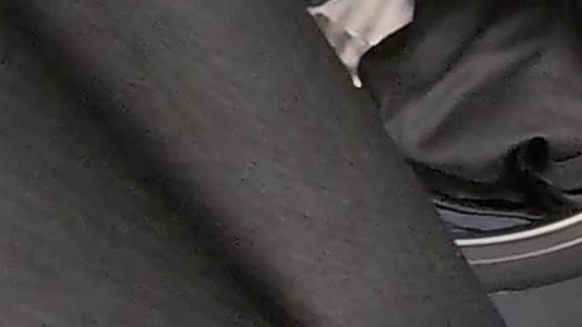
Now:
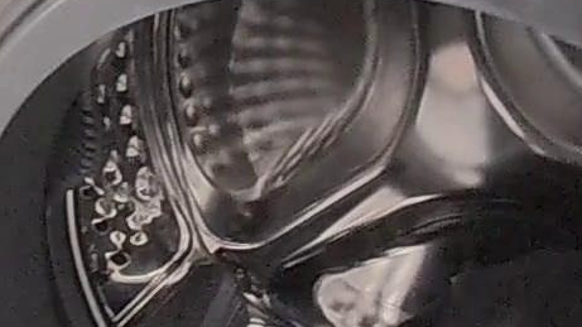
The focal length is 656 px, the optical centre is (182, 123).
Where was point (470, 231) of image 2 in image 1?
out of view
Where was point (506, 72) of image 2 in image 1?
out of view
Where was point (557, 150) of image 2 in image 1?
out of view
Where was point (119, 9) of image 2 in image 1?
out of view
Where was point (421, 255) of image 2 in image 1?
out of view
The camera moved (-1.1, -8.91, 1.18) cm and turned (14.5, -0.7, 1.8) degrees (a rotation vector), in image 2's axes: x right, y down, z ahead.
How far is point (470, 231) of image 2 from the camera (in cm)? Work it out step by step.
In image 1: out of view, so can't triangulate
Depth by eye: about 42.8 cm
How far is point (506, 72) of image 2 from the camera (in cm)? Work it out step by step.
In image 1: out of view, so can't triangulate
Depth by eye: about 37.3 cm
